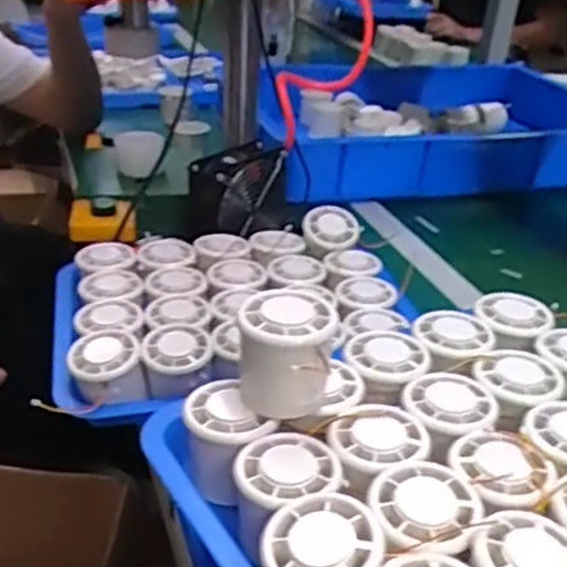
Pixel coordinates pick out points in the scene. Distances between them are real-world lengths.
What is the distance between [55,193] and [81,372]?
1423 millimetres

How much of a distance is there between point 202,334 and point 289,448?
0.695 ft

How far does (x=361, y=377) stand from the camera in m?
0.464

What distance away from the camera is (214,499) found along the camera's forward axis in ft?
1.409

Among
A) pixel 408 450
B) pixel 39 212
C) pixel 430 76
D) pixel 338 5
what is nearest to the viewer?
pixel 408 450

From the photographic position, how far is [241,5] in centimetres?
92.1

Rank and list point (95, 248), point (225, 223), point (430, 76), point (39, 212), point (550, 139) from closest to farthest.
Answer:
point (95, 248)
point (225, 223)
point (550, 139)
point (430, 76)
point (39, 212)

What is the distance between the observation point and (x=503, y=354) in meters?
0.491

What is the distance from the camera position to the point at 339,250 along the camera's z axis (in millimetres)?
759

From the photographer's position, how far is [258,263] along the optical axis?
2.437ft

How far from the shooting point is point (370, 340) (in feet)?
1.625

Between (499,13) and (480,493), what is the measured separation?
134.2 cm

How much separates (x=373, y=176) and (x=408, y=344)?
0.584m

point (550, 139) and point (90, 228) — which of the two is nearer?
point (90, 228)

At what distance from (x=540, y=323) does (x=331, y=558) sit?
28.4 centimetres

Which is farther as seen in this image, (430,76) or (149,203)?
(430,76)

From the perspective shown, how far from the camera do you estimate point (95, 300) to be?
0.642m

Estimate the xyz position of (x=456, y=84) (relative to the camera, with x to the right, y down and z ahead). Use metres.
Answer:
(0.336, -0.386, 1.466)

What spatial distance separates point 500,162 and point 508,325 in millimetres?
629

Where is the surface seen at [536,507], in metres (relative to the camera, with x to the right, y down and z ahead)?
(0.130, 0.114, 0.365)

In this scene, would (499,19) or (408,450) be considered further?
(499,19)

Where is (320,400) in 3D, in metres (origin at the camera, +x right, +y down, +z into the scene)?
(0.022, 0.070, 0.430)

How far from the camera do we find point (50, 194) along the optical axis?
1.858 m
